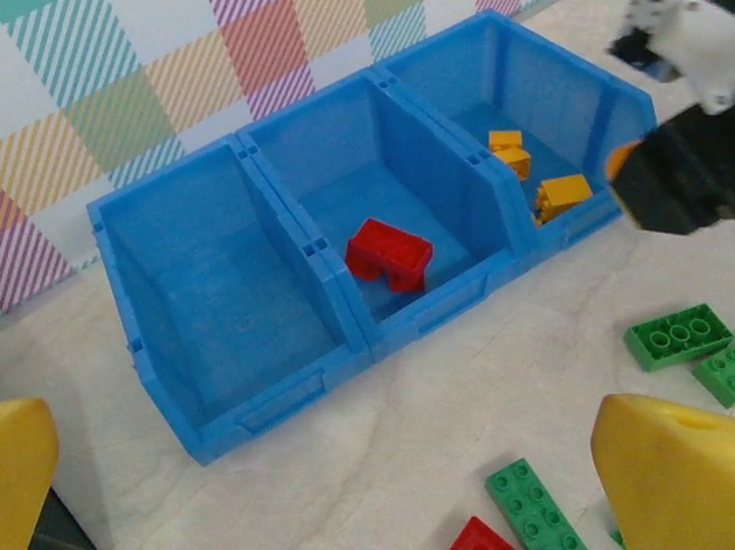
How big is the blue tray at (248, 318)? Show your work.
Actual size ~ 45.4 cm
Opposite edges: (129, 343), (636, 89)
Size in the image = sqrt((636 - 129)**2 + (343 - 89)**2) = 567 px
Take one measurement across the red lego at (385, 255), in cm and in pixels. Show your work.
Actual size ~ 6.8 cm
Opposite edges: (349, 242), (423, 269)
Size in the image = sqrt((423 - 349)**2 + (269 - 242)**2) = 79 px
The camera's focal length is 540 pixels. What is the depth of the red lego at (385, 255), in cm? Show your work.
Depth = focal length * actual size / size in the image = 540 * 6.8 / 79 = 46.5 cm
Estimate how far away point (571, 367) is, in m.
0.422
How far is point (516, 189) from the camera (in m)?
0.418
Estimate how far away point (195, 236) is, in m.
0.543
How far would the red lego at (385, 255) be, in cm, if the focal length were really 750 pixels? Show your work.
Depth = focal length * actual size / size in the image = 750 * 6.8 / 79 = 64.6 cm
